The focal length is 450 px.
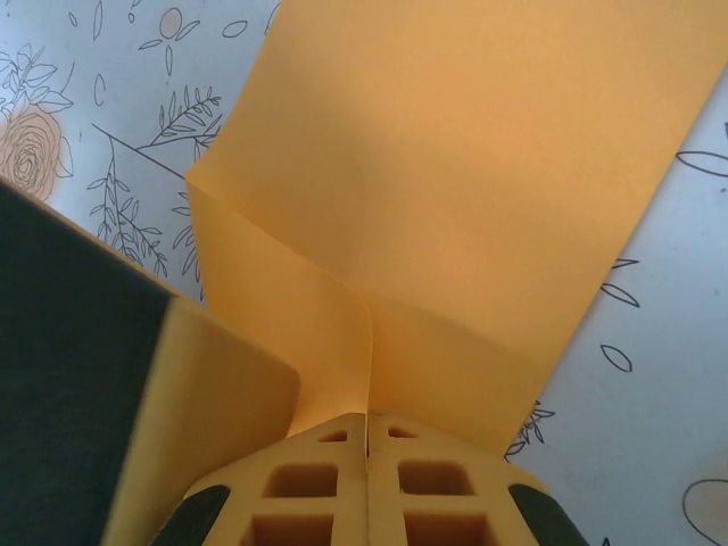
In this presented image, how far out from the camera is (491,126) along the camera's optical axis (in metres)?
0.091

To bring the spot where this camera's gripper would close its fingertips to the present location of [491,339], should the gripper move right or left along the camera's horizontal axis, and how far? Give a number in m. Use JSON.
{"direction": "right", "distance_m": 0.024}

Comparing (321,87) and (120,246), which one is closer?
(321,87)

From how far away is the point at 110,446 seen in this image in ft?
0.183

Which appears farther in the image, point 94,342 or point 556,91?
point 556,91

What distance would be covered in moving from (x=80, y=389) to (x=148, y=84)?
0.112m

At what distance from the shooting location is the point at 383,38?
0.336 feet

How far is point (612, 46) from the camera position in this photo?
8.3 cm

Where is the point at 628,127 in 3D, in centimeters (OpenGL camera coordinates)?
(4.8, 2.6, -8.1)

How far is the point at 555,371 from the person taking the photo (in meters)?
0.083

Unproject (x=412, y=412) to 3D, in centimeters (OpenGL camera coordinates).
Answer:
(1.0, -2.9, -9.2)

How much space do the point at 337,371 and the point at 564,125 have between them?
6.8cm

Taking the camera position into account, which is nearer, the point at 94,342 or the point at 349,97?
the point at 94,342

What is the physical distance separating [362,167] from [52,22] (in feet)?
0.460

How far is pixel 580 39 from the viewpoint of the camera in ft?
0.281

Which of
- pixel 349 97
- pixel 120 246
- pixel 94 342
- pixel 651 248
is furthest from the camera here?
pixel 120 246

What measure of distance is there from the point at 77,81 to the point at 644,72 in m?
0.165

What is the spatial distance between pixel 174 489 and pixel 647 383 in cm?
7.7

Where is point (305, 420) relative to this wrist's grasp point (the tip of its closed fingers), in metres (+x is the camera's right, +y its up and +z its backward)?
(-0.014, 0.001, -0.008)

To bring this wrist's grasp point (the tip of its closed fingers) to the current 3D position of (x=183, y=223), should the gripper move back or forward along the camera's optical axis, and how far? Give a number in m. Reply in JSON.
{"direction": "forward", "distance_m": 0.031}

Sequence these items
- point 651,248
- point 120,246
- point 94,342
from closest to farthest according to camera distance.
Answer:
point 94,342
point 651,248
point 120,246

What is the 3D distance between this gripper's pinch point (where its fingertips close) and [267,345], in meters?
0.032

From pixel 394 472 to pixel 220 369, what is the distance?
1.20 inches

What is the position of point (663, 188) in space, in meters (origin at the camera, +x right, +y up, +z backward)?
(0.052, 0.015, -0.078)

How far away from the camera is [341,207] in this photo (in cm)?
10.3

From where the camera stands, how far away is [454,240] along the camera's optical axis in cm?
9.2

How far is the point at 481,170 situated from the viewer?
9.1cm
